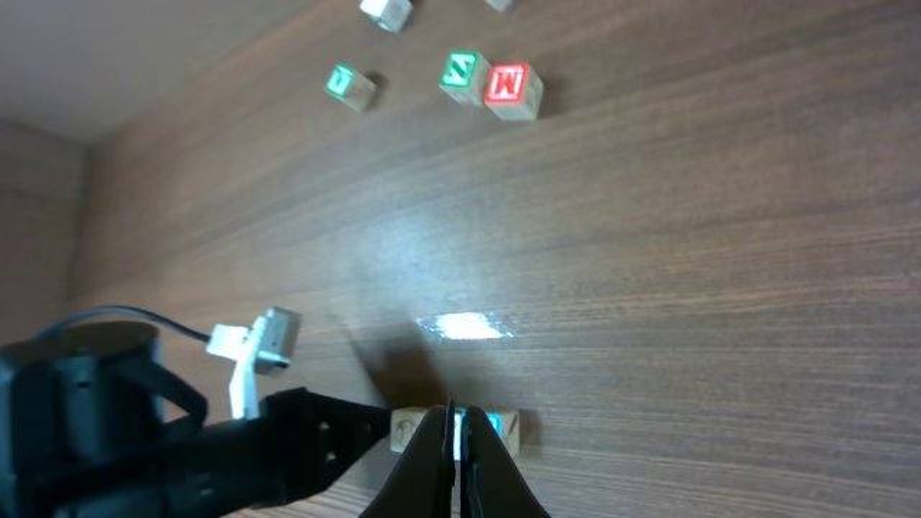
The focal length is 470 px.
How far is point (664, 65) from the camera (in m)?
0.31
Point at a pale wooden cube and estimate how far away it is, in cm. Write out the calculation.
Position in the image: (515, 85)
Edges: (487, 91), (543, 91)
Apparent size = 543 - 487 = 56 px
True size ≈ 4.2 cm
Depth = focal length * true size / apparent size = 470 * 4.2 / 56 = 35.2 cm
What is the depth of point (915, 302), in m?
0.23
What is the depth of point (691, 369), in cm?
27.2
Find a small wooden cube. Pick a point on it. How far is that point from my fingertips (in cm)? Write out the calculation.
Where the fingertips would meet: pixel (455, 429), depth ≈ 9.5 cm
Small wooden cube: pixel (350, 87), depth ≈ 43.6 cm
Ahead = object depth - fingertip depth = 43.6 - 9.5 = 34.1 cm
Right of the fingertips ≈ -9.9 cm
Down from the fingertips ≈ -19.4 cm
Straight-line distance = sqrt(ahead^2 + right^2 + down^2) = sqrt(34.1^2 + (-9.9)^2 + (-19.4)^2) = 40.5 cm
